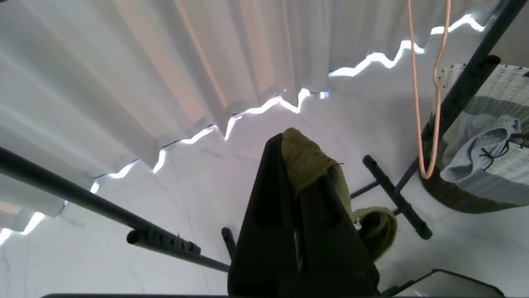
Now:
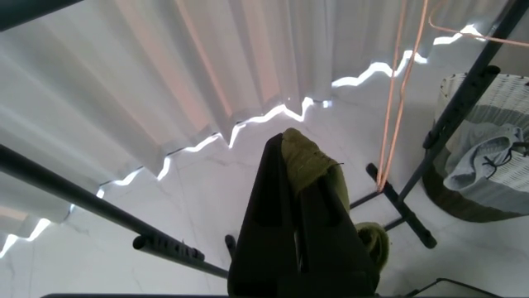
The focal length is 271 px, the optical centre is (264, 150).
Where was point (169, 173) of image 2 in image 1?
[165, 166]
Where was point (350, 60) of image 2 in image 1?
[348, 51]
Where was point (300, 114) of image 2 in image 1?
[296, 105]
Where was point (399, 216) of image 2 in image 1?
[395, 207]
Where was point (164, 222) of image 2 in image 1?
[160, 215]
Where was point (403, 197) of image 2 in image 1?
[400, 189]
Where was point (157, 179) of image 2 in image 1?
[152, 171]
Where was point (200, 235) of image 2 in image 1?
[196, 228]
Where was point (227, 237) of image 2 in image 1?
[224, 229]
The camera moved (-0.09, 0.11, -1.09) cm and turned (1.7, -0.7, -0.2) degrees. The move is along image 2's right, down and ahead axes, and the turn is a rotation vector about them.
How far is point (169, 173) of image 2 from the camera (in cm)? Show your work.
In image 1: (165, 166)
Lens distortion: small
Without the rotation = (165, 166) rotated by (-1.7, 0.7, 0.2) degrees = (168, 174)
Disparity in x = 168 - 169 = -1 px, too small to triangulate
Depth ≈ 140.5 cm
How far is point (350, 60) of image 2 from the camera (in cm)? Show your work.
In image 1: (348, 51)
Lens distortion: small
Without the rotation = (348, 51) rotated by (-1.7, 0.7, 0.2) degrees = (351, 60)
Disparity in x = 351 - 350 = 1 px, too small to triangulate
Depth ≈ 138.2 cm
